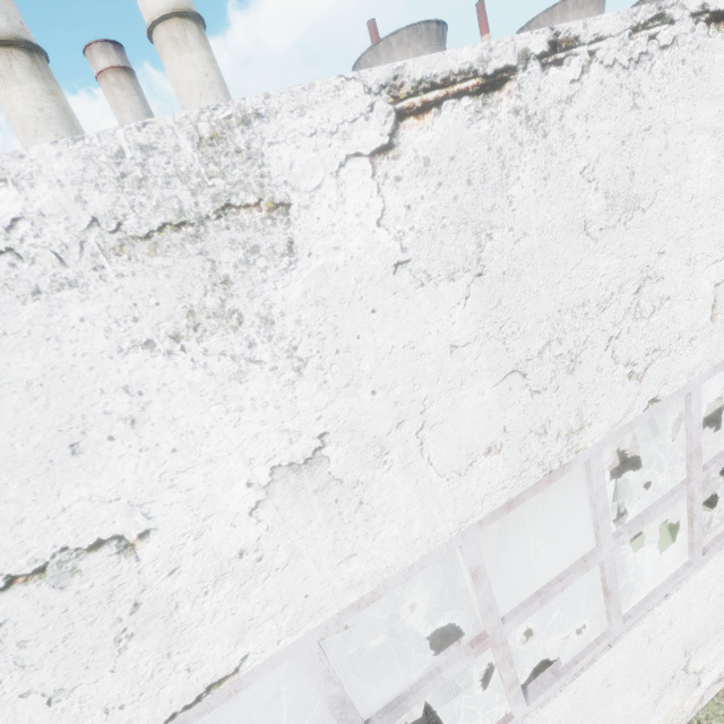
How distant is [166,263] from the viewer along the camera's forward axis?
5.17ft

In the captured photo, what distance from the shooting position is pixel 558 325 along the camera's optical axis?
250cm

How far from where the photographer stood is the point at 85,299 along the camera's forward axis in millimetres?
1498

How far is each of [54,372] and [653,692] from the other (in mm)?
6731

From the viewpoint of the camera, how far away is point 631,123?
7.75ft

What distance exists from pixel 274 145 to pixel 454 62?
41.4 inches

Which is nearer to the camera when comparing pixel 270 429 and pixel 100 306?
pixel 100 306

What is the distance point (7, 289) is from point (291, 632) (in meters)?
2.31

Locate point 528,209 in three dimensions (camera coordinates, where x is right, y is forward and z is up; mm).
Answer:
(1017, 2207, 928)

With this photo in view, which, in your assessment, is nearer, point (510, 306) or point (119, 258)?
point (119, 258)

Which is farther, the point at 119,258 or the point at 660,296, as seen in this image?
the point at 660,296

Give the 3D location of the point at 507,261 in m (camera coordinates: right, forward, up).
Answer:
(0.90, 2.23, 0.62)

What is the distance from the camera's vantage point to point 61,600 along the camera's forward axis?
5.60 ft

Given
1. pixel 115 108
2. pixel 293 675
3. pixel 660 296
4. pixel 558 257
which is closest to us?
pixel 558 257

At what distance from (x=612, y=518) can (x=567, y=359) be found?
7283mm

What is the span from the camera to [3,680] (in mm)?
1689

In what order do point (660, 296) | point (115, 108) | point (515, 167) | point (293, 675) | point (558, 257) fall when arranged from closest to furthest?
1. point (515, 167)
2. point (558, 257)
3. point (660, 296)
4. point (293, 675)
5. point (115, 108)

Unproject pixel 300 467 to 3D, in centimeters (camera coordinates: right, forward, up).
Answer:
(-34, 201, -59)

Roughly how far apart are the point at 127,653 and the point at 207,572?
55 cm

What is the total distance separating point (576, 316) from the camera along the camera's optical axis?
254 cm

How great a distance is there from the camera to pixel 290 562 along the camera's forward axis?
2.12 meters

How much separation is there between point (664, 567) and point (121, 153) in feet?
20.7

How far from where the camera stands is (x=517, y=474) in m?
2.66
